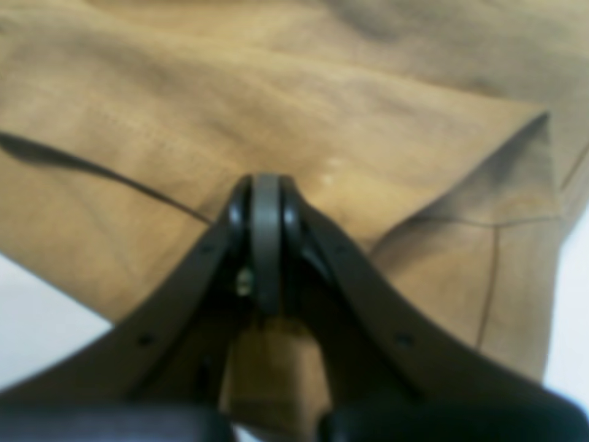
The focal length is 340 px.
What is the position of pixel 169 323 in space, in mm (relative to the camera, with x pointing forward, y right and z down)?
(60, -23, 19)

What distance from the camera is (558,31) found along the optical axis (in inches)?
5.39

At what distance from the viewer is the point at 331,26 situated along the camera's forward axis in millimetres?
130

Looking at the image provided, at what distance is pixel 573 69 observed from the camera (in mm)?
138

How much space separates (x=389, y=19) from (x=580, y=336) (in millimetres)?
133

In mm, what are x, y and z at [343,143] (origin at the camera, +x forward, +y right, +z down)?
(122, 17, -28)

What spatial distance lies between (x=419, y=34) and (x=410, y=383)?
130mm

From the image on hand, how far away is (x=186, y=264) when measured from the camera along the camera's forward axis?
0.077 meters

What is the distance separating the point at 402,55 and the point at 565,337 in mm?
116

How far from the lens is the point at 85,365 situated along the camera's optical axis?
50 mm

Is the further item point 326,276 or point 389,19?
point 389,19

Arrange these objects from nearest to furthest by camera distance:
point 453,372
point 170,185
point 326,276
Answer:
point 453,372 → point 326,276 → point 170,185

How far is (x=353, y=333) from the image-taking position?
6.7 cm

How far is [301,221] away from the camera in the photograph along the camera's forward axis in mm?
93

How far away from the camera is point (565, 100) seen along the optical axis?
5.44 inches

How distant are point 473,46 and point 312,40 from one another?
0.211ft

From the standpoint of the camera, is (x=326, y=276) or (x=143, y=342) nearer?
(x=143, y=342)

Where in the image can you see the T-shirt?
(248, 92)
